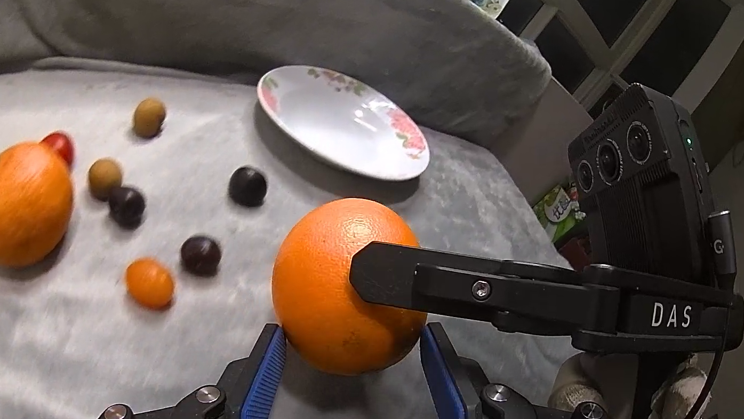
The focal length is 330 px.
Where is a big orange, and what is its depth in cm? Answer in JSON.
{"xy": [346, 335], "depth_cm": 10.6}
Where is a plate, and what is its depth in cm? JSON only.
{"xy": [328, 111], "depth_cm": 33.1}
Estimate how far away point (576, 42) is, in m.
1.191
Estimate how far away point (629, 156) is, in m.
0.100
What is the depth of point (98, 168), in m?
0.153
